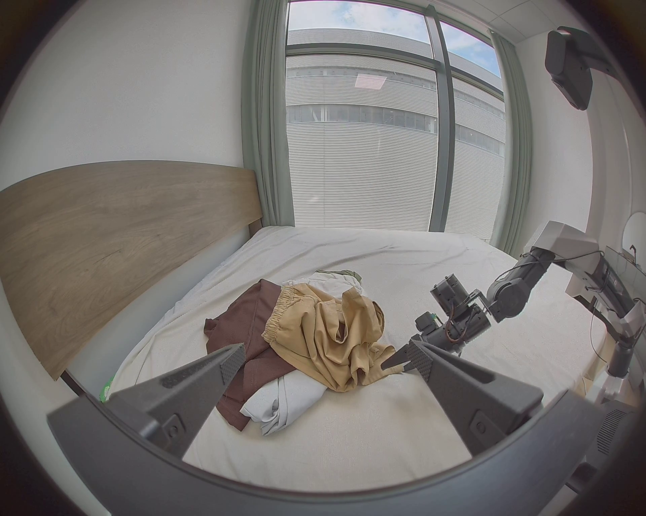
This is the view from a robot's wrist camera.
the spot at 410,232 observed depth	135.0 cm
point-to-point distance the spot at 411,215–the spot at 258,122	150.9 cm
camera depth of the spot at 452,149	112.8 cm
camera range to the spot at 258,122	106.1 cm
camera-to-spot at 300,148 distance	128.8 cm
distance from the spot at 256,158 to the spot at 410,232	136.5 cm
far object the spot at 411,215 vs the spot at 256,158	The spot at 411,215
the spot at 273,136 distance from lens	109.3 cm
